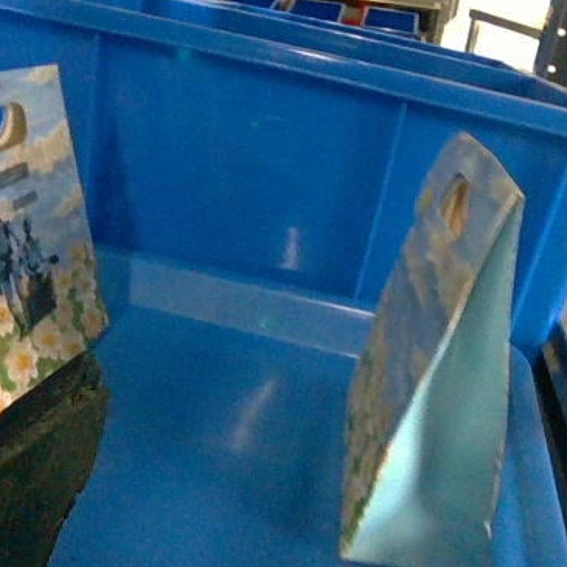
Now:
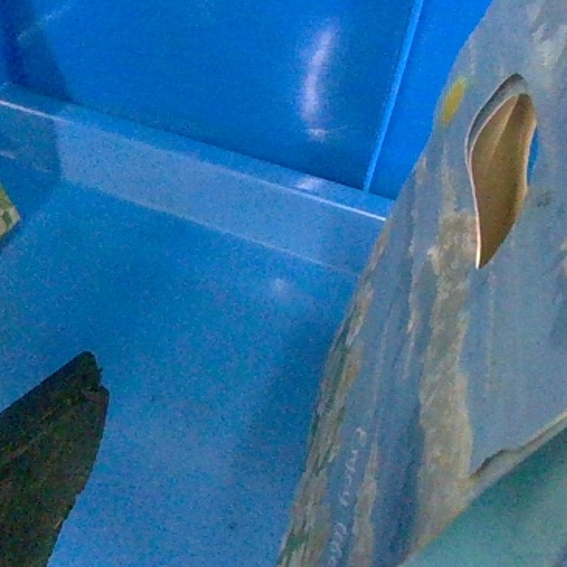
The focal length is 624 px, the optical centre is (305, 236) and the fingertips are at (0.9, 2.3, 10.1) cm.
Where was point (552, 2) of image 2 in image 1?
[467, 147]
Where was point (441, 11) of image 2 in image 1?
[401, 184]
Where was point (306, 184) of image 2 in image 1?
[313, 295]
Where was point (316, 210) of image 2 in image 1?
[323, 310]
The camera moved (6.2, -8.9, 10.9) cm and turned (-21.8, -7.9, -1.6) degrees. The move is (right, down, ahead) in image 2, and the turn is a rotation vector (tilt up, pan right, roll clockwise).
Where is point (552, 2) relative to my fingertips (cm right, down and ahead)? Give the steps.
Same point in image 1: (467, 147)
Lens distortion: small
Corrected for the turn = (467, 147) rotated by (21.8, 7.9, 1.6) degrees = (602, -129)
Shift in y = -129 − 2 = -131 px
Pixels from centre = -129 − 236 = -365 px
Depth = (focal length × move down − pixels from centre × move ahead) ÷ shift = (624 × (-8.9) − (-365) × 10.9) ÷ (-131) = (-5553.6 − (-3978.5)) ÷ (-131) = -1575.1 ÷ (-131) = 12.0 cm
Right of the camera = (x − centre x) × depth ÷ focal length = (552 − 305) × 12.0 ÷ 624 = 4.8 cm
Down from the camera = (y − centre y) × depth ÷ focal length = (2 − 236) × 12.0 ÷ 624 = -4.5 cm
Offset = (right, down, depth) − fingertips = (4.8, -4.5, 12.0) − (0.9, 2.3, 10.1) = (3.9, -6.8, 1.9) cm
Between the fingers? no
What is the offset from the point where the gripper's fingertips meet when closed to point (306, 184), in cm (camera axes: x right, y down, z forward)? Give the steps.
Same point in image 1: (313, 295)
Lens distortion: small
Corrected for the turn = (313, 295) rotated by (21.8, 7.9, 1.6) degrees = (405, 53)
Shift in y = 53 − 184 = -131 px
Pixels from centre = 53 − 236 = -183 px
Depth = (focal length × move down − pixels from centre × move ahead) ÷ shift = (624 × (-8.9) − (-183) × 10.9) ÷ (-131) = (-5553.6 − (-1994.7)) ÷ (-131) = -3558.9 ÷ (-131) = 27.2 cm
Right of the camera = (x − centre x) × depth ÷ focal length = (306 − 305) × 27.2 ÷ 624 = 0.0 cm
Down from the camera = (y − centre y) × depth ÷ focal length = (184 − 236) × 27.2 ÷ 624 = -2.3 cm
Offset = (right, down, depth) − fingertips = (0.0, -2.3, 27.2) − (0.9, 2.3, 10.1) = (-0.9, -4.6, 17.1) cm
Between the fingers? no
